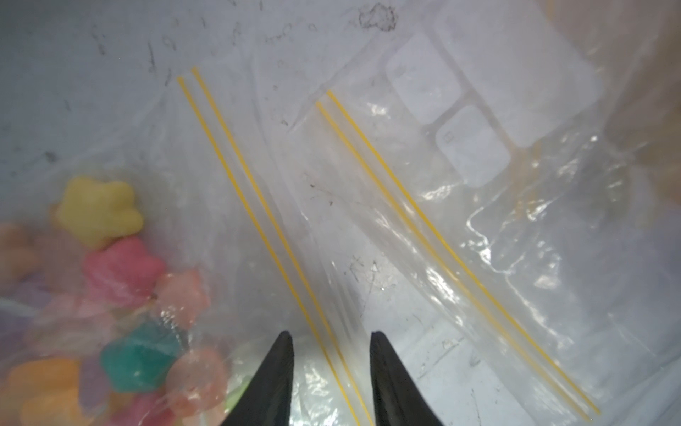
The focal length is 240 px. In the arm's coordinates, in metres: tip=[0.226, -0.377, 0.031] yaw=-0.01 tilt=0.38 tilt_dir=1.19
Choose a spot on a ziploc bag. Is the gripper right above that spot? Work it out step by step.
Ziploc bag: at (176, 269)
Where the gripper would land: (331, 327)
Error right in the image ≈ -0.061 m
Error up in the image ≈ 0.028 m
Image right, in the arm's axes = (cos(yaw), sin(yaw)) = (cos(-0.01), sin(-0.01)) = (1.000, -0.010)
Image up, in the arm's axes = (-sin(yaw), cos(yaw)) = (0.010, 1.000)
Move = error right × image right + error up × image up = -0.061 × (1.000, -0.010) + 0.028 × (0.010, 1.000) = (-0.061, 0.029) m
New position = tip + move = (0.226, -0.377) + (-0.061, 0.029) = (0.165, -0.348) m
Distance to move = √((-0.061)² + 0.029²) = 0.068 m
Lined up (within 0.02 m)? 0.068 ≥ 0.02, so no
